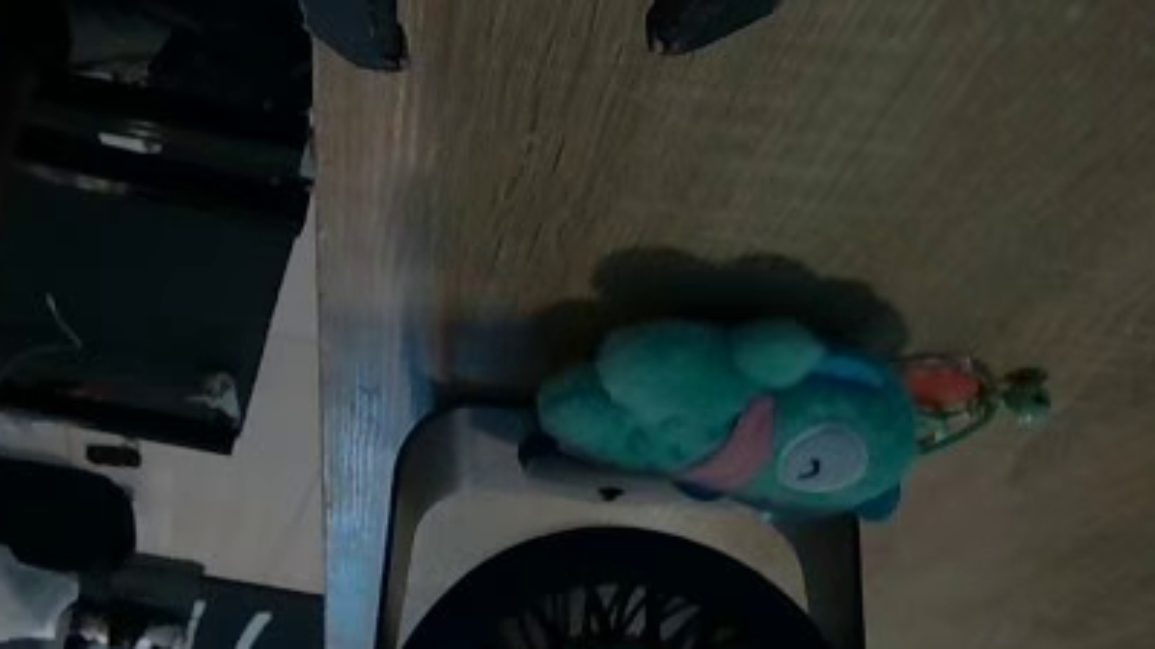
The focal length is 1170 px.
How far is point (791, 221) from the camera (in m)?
0.259
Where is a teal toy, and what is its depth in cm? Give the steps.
Pixel: (762, 415)
Endpoints: (564, 374), (917, 442)
Size in pixels = √((917 - 564)² + (442 - 374)²) = 359 px
Actual size ≈ 8.7 cm
Distance = focal length × actual size / size in pixels = 1170 × 8.7 / 359 = 28.4 cm
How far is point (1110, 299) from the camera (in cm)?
28.2
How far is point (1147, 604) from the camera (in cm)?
48.6
